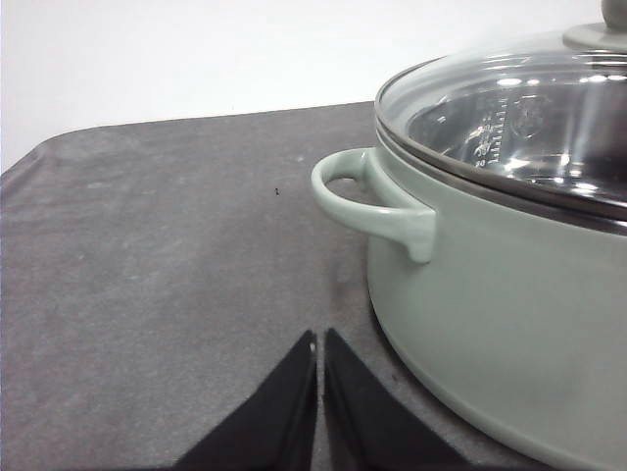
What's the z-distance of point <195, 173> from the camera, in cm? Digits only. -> 53.5
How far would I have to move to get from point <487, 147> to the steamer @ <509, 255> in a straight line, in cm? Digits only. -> 18.9
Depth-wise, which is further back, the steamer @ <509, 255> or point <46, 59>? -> point <46, 59>
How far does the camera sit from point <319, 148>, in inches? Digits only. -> 22.6
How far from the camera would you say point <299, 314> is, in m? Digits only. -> 0.315
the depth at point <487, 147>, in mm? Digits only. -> 322
